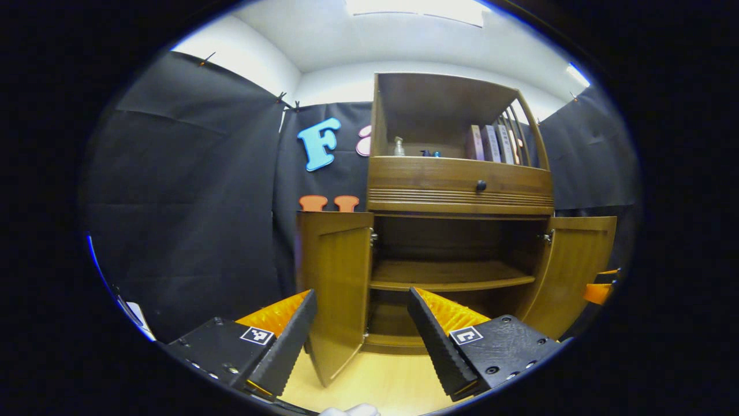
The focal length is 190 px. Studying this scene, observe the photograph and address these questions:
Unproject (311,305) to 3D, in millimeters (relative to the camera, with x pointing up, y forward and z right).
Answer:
(-84, 122, -43)

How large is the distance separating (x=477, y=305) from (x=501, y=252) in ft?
0.970

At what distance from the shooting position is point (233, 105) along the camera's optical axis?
0.543 meters

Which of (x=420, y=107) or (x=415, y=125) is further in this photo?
(x=415, y=125)

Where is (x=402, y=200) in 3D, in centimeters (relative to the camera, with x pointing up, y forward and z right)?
(2.6, 40.9, 8.0)

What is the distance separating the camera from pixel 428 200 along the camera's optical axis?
1.308 ft

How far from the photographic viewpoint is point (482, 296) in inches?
25.69

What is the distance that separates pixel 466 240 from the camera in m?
0.673

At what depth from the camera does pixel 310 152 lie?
0.916m

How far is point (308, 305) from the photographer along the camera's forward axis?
115 mm

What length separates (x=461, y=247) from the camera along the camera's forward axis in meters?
0.676

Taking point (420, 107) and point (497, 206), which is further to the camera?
point (420, 107)

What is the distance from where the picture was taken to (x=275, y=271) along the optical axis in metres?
0.846

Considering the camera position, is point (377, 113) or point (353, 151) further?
point (353, 151)

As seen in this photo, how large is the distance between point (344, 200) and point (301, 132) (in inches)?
20.98

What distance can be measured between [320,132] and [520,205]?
98.7cm

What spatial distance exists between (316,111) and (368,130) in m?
0.362

